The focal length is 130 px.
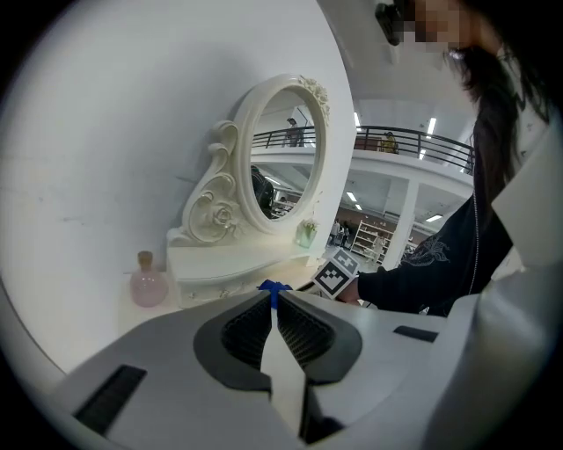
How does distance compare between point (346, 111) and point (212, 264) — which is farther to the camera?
point (346, 111)

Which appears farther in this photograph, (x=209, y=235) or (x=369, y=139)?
(x=369, y=139)

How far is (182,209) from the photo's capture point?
302 millimetres

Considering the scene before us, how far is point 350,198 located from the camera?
4.411 meters

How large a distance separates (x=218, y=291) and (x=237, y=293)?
70mm

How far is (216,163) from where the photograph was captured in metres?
0.293

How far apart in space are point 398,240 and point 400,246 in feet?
0.426

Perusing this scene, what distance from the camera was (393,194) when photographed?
297.1cm

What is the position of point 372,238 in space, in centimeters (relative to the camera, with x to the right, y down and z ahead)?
(362.1, 57.3, 445.6)

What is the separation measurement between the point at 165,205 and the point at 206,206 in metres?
0.106

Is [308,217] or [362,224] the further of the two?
[362,224]

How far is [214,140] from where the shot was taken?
0.956 feet

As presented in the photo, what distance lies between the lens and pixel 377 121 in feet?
9.792

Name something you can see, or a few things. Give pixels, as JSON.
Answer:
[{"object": "cloth", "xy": [274, 286]}]

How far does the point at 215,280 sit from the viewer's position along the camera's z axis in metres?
0.230

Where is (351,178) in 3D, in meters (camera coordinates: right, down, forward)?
(2.191, -1.349, 3.570)

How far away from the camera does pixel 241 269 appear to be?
0.290 metres

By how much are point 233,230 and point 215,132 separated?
276 millimetres
